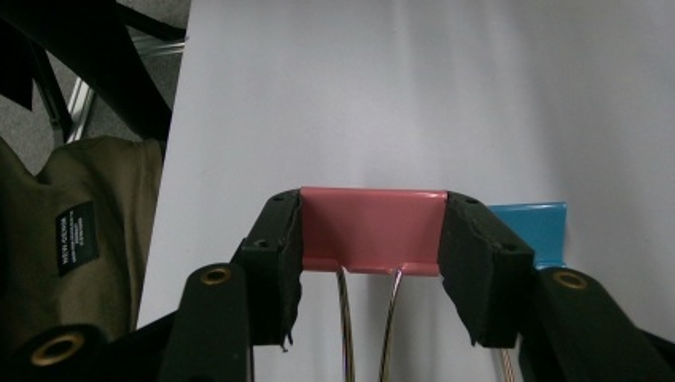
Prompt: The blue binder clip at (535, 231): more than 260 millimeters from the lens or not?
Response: no

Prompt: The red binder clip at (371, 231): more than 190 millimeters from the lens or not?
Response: no

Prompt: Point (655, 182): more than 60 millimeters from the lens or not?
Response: yes

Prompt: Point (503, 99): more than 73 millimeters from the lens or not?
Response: yes

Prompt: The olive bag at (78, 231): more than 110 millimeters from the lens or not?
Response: yes

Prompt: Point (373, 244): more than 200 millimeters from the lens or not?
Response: no

